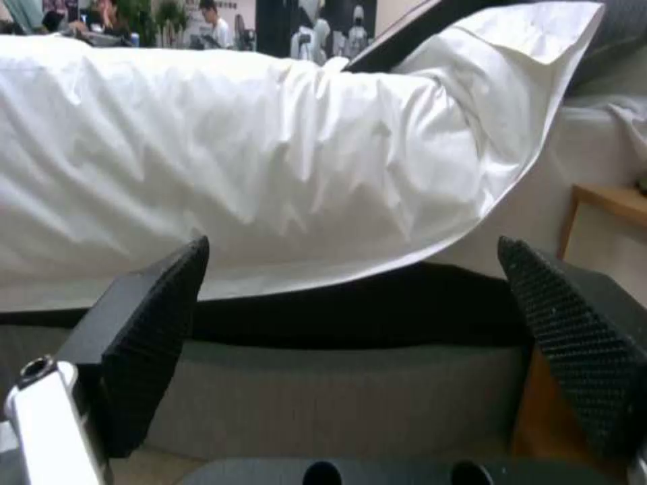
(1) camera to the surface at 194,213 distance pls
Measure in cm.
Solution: 46.8cm
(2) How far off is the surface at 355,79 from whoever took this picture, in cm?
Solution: 48.9cm
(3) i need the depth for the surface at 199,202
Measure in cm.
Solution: 46.5cm
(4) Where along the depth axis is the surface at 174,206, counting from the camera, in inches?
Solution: 18.4in
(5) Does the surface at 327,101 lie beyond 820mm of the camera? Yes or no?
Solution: No
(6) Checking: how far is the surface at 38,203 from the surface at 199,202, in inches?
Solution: 9.3in
